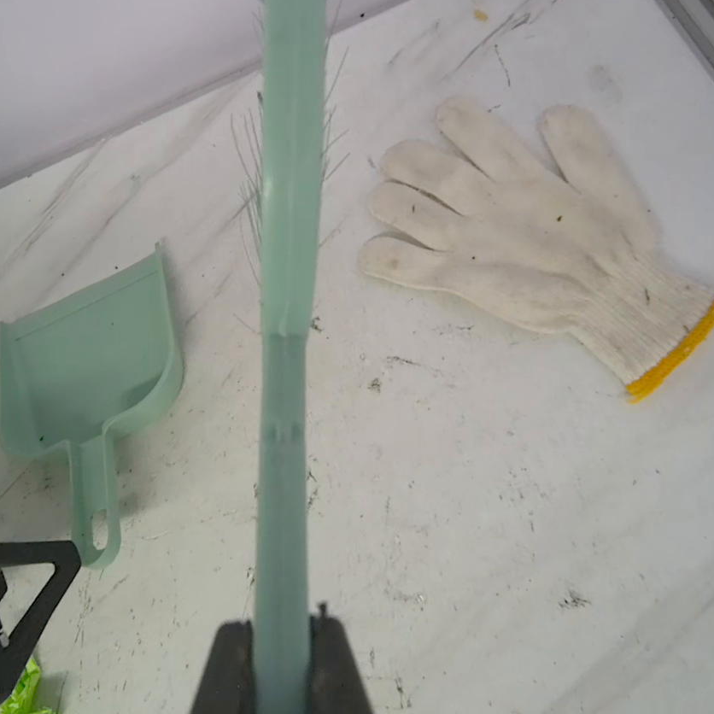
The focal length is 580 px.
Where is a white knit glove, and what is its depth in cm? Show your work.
Location: (537, 243)
Endpoints: (512, 323), (602, 133)
Apparent size = √((602 - 512)² + (323 - 133)²) = 210 px
Real size ≈ 13.4 cm
Distance = focal length · real size / apparent size = 580 · 13.4 / 210 = 37.0 cm
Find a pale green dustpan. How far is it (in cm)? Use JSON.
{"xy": [93, 354], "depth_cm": 42.8}
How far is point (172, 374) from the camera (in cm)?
38.0
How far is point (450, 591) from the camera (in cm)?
30.7
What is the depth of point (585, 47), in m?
0.394
